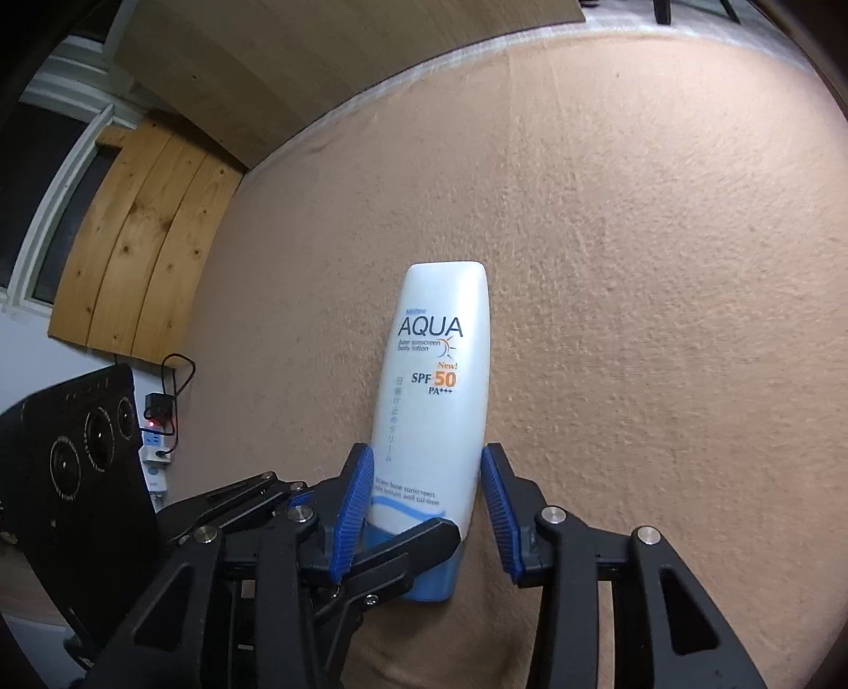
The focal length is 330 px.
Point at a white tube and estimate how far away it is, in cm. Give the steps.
Pixel: (434, 383)
Opposite edges: (377, 398), (486, 409)
Apparent size = sqrt((486 - 377)^2 + (409 - 398)^2) = 110 px
Real size ≈ 4.2 cm
Depth = focal length * real size / apparent size = 330 * 4.2 / 110 = 12.6 cm
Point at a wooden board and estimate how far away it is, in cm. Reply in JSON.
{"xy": [175, 278], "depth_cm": 40.5}
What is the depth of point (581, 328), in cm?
12.2
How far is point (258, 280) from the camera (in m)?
0.287
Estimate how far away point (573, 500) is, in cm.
11.0
